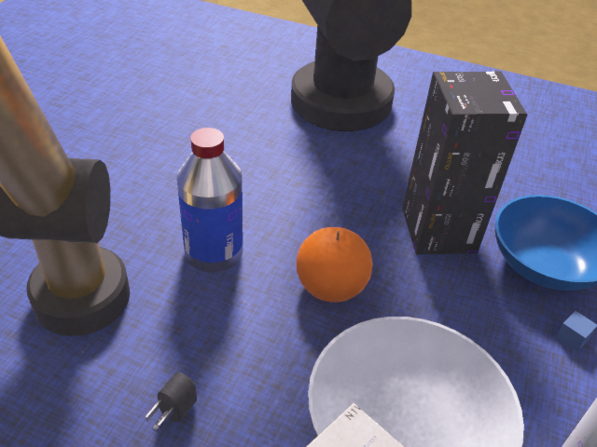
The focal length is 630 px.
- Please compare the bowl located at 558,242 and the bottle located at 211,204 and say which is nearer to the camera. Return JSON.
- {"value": "bottle"}
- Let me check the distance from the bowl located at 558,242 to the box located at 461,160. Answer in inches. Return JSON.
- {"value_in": 7.3}
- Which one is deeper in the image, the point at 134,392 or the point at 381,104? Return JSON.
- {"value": "point at 381,104"}
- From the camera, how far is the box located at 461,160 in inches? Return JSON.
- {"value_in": 23.6}
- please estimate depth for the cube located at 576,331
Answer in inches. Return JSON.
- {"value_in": 23.3}
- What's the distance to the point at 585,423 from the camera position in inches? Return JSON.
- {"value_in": 18.8}
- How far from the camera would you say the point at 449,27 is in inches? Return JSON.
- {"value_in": 108.2}
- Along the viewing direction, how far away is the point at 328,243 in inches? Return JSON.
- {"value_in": 23.4}
